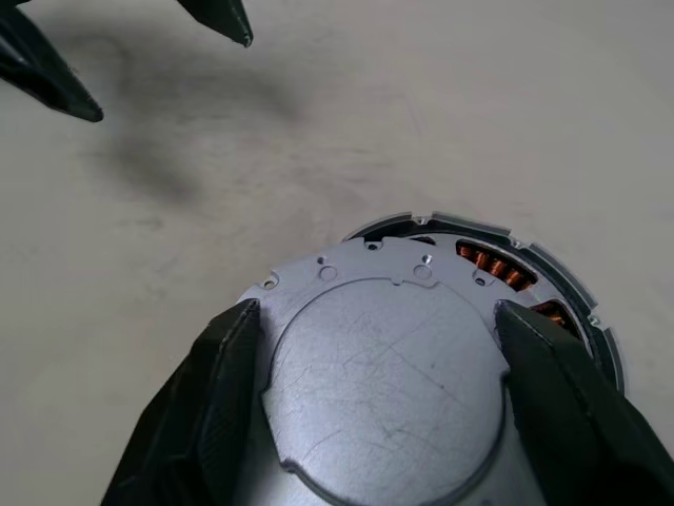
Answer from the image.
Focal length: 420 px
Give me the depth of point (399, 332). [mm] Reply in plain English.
The distance between the camera and point (399, 332) comes out to 94 millimetres.

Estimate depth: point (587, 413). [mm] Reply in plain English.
The distance between the camera and point (587, 413) comes out to 64 millimetres.

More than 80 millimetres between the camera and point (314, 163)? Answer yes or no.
Yes.

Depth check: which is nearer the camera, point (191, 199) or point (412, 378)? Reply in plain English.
Of point (191, 199) and point (412, 378), nearest the camera position is point (412, 378).

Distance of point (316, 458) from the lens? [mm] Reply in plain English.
The scene depth at point (316, 458) is 79 millimetres.

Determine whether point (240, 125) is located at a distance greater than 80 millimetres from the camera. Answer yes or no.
Yes.

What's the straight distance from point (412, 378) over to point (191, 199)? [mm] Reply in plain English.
Point (412, 378) and point (191, 199) sit about 122 millimetres from each other.

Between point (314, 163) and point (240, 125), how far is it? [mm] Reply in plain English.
The estimated distance from point (314, 163) to point (240, 125) is 43 millimetres.

